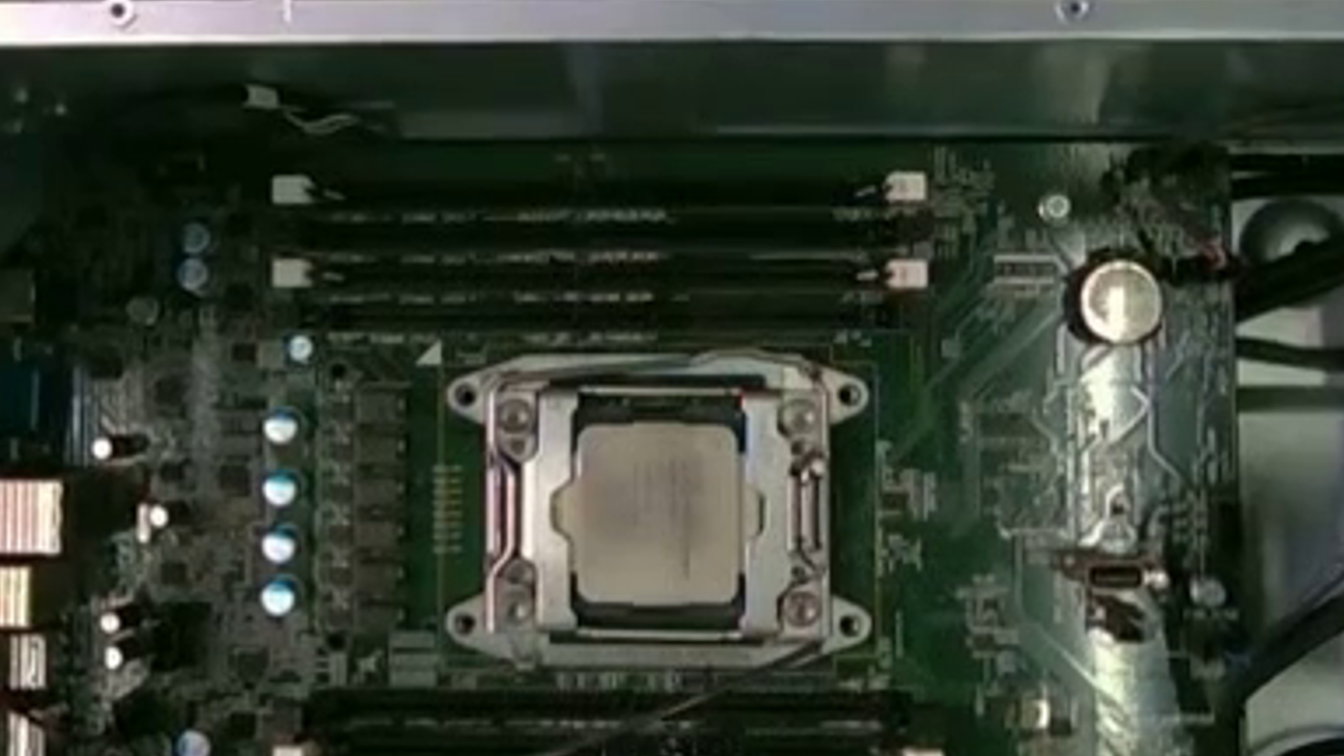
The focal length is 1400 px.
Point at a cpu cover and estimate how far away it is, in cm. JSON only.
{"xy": [663, 383], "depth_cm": 33.8}
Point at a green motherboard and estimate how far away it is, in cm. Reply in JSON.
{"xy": [187, 740], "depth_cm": 33.1}
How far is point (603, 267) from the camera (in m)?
0.344
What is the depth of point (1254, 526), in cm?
35.2
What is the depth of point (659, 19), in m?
0.199
